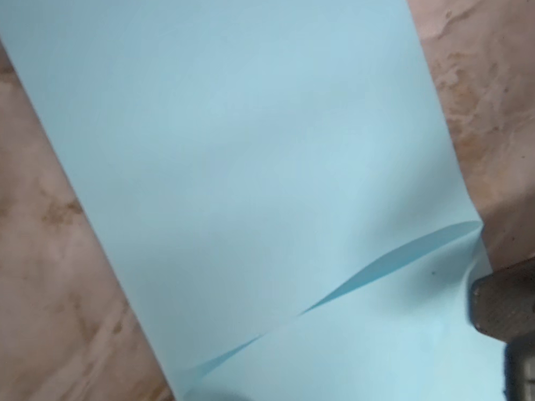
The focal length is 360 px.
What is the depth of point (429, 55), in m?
0.102
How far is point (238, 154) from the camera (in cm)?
9.3
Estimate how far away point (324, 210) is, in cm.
9.9
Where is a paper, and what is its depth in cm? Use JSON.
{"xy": [209, 40], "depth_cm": 9.0}
